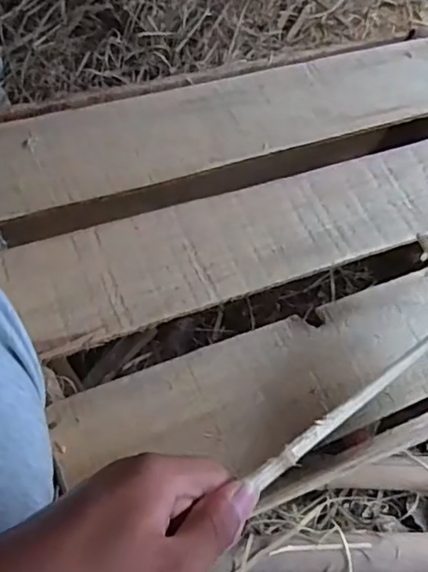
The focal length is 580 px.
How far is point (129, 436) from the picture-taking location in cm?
36.2

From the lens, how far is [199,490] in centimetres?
26.5

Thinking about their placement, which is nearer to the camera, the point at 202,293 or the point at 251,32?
the point at 202,293

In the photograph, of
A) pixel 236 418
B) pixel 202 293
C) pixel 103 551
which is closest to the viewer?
pixel 103 551

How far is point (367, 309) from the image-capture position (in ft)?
1.476

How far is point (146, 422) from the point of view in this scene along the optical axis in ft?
1.210

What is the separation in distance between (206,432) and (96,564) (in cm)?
16.6

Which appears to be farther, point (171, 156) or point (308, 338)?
point (171, 156)

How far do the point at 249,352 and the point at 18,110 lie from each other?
290 mm

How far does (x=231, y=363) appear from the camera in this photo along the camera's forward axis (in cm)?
40.4

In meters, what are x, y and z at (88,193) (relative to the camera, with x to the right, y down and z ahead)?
(-0.100, -0.073, 0.454)

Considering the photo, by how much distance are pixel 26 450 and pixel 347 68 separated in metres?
0.469

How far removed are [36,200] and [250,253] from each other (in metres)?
0.170

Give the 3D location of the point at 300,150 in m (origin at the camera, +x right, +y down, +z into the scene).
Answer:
(0.077, -0.122, 0.528)

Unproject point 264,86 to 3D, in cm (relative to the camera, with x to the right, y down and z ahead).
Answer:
(4.7, -18.7, 54.8)

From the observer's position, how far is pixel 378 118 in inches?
22.06

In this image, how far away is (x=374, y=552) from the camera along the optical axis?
0.695m

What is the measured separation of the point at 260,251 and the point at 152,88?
7.96 inches

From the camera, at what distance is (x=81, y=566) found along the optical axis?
214mm

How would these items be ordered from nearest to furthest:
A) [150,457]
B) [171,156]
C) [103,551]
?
[103,551] < [150,457] < [171,156]

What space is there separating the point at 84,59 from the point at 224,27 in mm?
242

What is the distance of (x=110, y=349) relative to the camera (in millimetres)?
780

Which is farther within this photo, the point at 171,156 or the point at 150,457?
the point at 171,156
